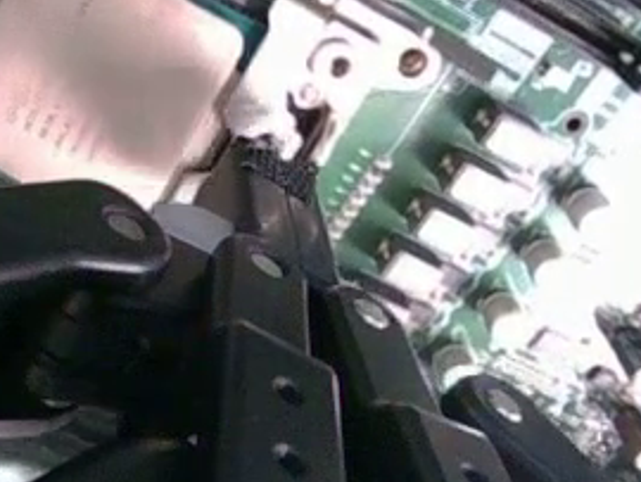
Q: 310 millimetres — is the surface at (250, 198) closer than that to the camera?
A: Yes
Q: Which has more distance from the camera: the surface at (233, 191) or the surface at (345, 153)?
A: The surface at (345, 153)
Q: Estimate how far the surface at (233, 191) lies from the surface at (281, 148) in the physical scene. Answer in mm.
A: Roughly 16 millimetres
Q: Which one is closer up, the surface at (84, 13) or the surface at (452, 169)?
A: The surface at (84, 13)
Q: What distance is there between the surface at (84, 13) and the surface at (250, 198) in mm?
A: Roughly 40 millimetres
